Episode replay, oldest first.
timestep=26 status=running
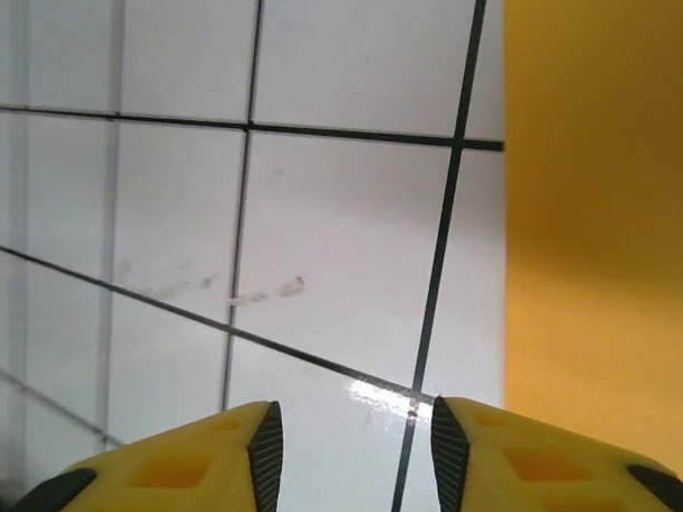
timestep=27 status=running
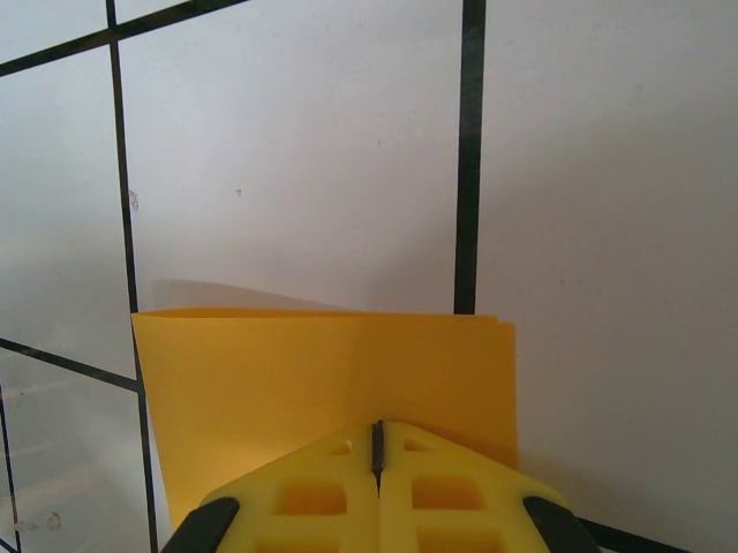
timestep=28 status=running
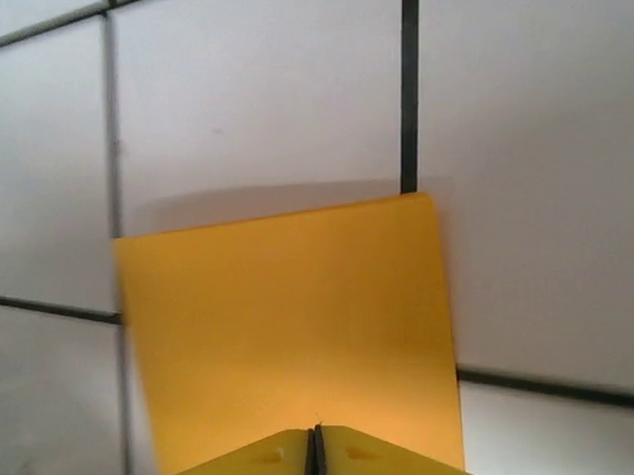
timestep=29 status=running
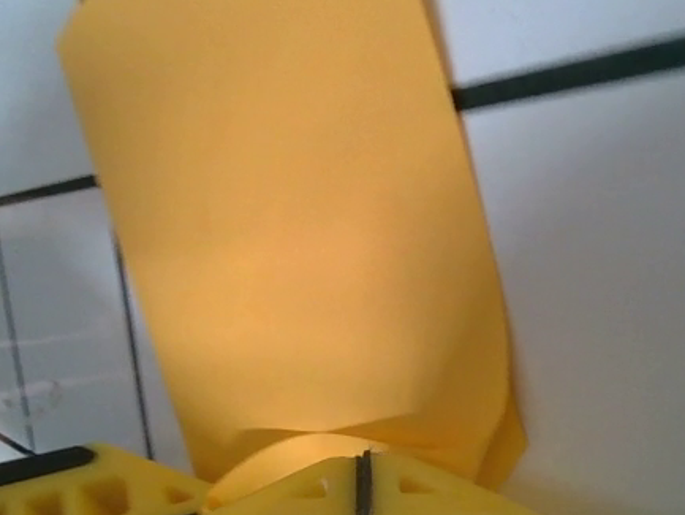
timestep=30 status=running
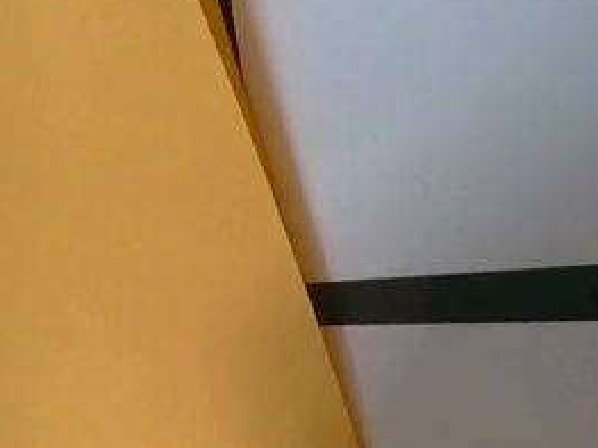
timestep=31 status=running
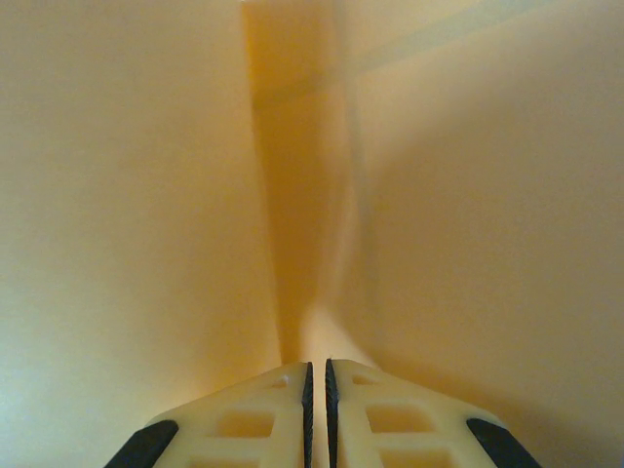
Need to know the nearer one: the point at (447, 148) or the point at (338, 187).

point at (447, 148)

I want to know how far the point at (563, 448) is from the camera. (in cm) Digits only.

7.1

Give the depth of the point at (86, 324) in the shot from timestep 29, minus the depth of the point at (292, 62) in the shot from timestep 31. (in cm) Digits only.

9.0

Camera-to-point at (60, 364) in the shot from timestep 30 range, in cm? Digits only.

11.2

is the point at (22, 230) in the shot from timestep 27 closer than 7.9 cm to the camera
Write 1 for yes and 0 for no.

0

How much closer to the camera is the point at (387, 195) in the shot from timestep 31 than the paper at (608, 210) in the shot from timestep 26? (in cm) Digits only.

5.3

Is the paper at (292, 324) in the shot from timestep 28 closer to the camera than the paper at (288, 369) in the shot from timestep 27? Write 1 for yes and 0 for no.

0

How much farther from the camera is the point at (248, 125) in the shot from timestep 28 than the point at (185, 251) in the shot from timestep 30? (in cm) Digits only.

4.4

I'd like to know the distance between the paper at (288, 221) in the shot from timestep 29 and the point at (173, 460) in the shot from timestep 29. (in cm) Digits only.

8.6

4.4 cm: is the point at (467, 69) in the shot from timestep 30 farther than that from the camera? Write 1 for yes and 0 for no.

1

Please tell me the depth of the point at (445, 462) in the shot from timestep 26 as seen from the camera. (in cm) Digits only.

8.3

